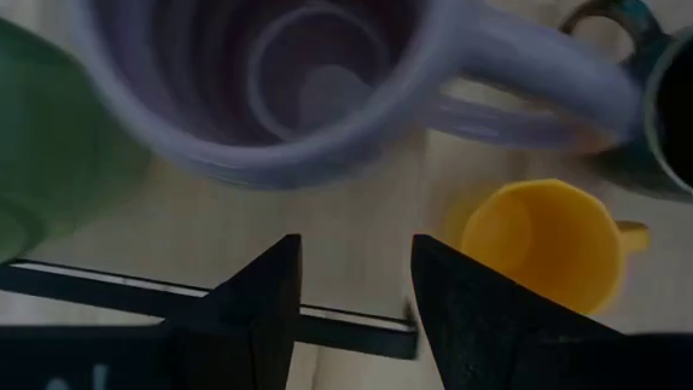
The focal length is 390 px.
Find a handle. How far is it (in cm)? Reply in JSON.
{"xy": [634, 232], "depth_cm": 22.8}
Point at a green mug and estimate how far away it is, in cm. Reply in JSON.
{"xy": [653, 166], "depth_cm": 20.1}
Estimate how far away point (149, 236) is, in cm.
18.7
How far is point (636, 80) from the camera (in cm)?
20.7
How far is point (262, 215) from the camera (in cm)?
18.0
